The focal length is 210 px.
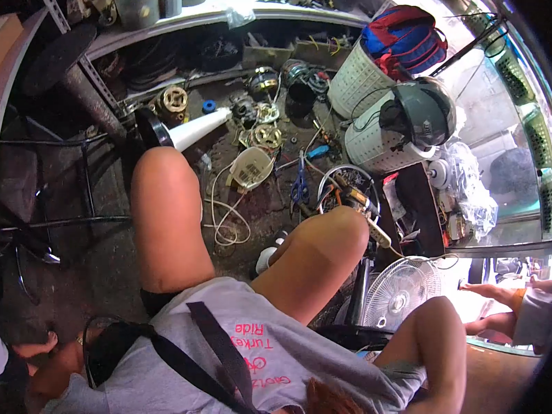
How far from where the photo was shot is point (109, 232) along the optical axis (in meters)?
0.638

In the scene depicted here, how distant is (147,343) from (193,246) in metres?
0.227

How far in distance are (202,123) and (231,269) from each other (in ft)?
1.759

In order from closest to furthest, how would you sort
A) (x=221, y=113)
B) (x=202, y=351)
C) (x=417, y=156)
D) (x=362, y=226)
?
(x=202, y=351), (x=362, y=226), (x=417, y=156), (x=221, y=113)

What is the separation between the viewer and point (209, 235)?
737mm

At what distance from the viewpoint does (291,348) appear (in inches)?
8.75

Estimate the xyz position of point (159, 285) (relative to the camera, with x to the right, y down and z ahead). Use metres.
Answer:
(-0.219, 0.152, 0.345)

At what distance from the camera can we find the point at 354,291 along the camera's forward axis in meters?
0.708

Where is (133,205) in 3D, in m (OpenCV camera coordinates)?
(-0.238, -0.002, 0.302)

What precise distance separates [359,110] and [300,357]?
3.147 feet

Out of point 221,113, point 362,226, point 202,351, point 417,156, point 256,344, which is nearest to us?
point 202,351

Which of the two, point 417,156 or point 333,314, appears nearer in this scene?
point 417,156

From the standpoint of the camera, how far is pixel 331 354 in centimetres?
20.7

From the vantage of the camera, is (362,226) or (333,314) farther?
(333,314)

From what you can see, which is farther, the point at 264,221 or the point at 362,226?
the point at 264,221

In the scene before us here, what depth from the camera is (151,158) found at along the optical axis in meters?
0.276

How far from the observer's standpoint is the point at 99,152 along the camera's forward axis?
24.78 inches

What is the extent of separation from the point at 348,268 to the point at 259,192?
0.491 m

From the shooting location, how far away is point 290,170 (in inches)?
32.75

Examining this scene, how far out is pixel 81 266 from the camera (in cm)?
60.5

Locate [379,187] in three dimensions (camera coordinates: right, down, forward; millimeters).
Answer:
(444, -81, 836)

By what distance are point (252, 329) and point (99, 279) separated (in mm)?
808

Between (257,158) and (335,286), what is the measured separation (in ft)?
1.825
